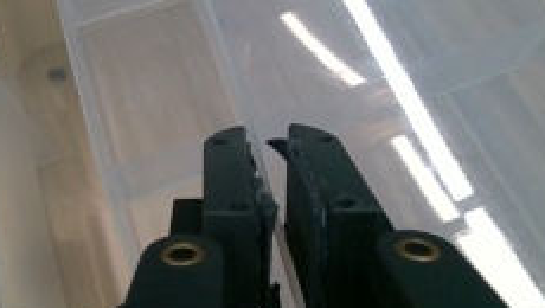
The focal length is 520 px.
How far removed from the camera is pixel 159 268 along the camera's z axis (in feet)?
0.223

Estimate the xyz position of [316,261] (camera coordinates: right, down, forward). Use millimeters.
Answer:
(7, 16, 81)

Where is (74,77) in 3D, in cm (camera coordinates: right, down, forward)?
(-13.4, -5.2, 33.6)

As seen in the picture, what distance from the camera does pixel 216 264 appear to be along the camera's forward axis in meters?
0.069

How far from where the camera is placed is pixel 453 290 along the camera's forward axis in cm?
6.6

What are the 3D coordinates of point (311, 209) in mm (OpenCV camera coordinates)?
(6, 9, 84)

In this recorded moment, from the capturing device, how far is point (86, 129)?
0.327 m

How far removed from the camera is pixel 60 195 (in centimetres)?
30.7

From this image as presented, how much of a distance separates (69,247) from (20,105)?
0.109 m

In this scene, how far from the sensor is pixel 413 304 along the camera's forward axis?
6.3cm

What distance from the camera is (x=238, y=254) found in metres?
0.080

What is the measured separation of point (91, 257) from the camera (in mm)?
291

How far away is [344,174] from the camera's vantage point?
0.090 m

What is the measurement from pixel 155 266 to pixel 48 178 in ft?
0.894
